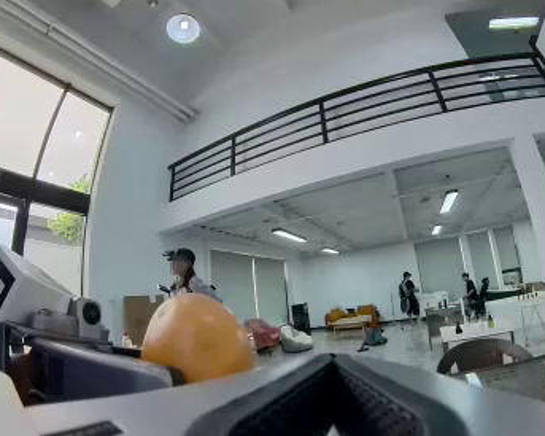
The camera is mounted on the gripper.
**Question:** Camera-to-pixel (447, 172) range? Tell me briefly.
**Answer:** Roughly 2.82 metres.

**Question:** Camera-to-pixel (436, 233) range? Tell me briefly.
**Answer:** Roughly 4.85 metres.

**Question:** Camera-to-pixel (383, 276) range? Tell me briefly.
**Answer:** Roughly 5.37 metres.

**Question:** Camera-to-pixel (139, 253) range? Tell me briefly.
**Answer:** Roughly 3.72 metres.

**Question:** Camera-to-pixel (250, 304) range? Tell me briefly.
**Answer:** Roughly 5.68 metres.

